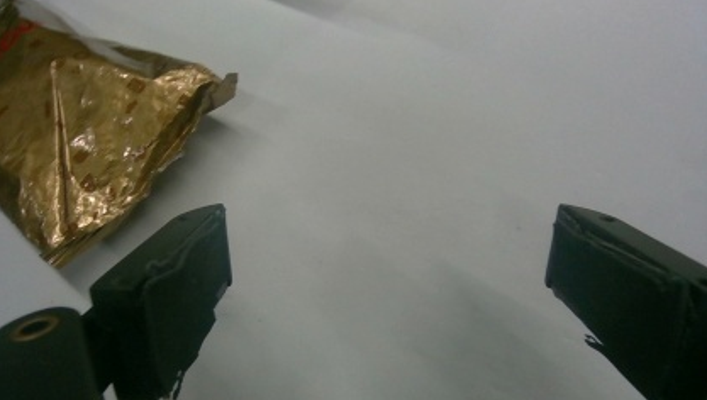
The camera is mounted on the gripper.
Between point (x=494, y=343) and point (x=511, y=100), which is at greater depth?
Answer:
point (x=511, y=100)
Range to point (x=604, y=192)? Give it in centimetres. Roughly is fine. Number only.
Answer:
16
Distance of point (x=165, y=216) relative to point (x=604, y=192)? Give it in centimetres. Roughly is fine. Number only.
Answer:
18
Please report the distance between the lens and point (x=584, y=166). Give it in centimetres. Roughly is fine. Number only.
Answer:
16
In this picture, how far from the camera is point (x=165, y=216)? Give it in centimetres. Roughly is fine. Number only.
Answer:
15
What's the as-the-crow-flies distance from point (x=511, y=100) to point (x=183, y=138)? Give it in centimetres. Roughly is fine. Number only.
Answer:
15
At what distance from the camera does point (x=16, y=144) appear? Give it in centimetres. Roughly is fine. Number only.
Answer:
15
